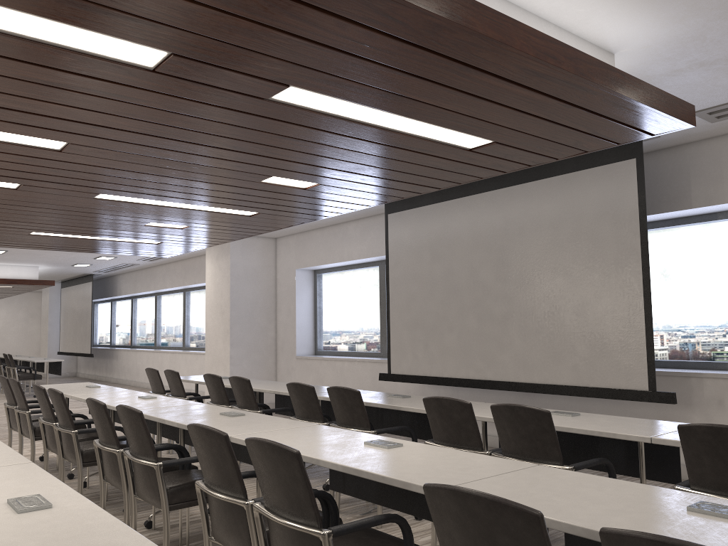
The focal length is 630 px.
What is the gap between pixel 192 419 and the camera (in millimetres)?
3972

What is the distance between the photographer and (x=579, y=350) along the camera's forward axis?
5.60m

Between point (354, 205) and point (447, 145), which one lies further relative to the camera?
point (354, 205)

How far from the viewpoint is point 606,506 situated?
193 centimetres

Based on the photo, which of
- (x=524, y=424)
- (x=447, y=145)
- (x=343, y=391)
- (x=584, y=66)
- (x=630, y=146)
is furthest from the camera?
(x=630, y=146)

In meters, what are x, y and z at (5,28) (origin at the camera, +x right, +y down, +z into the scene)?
(-1.34, -0.91, 2.36)

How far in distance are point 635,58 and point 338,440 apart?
2.83 meters

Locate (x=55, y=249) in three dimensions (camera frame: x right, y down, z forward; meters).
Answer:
(-4.11, -0.32, 8.39)

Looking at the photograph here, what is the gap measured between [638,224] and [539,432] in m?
2.76

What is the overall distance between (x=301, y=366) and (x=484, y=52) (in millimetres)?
8031

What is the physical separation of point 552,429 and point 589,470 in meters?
3.14

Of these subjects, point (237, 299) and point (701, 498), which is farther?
point (237, 299)

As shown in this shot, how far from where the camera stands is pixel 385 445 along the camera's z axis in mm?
2932

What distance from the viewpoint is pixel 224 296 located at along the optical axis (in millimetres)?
10413

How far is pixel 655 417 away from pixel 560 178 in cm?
233

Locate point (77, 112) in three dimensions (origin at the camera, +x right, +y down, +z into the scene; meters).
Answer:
(-1.47, -0.82, 3.24)

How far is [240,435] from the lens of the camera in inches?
132

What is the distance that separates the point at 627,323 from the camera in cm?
527

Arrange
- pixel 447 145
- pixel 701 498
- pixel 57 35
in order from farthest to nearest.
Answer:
pixel 447 145 > pixel 57 35 > pixel 701 498

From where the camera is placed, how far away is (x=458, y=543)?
1635 millimetres

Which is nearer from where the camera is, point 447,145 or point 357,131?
point 357,131

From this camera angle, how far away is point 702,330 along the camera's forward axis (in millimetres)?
5807

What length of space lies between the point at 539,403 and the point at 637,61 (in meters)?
3.87
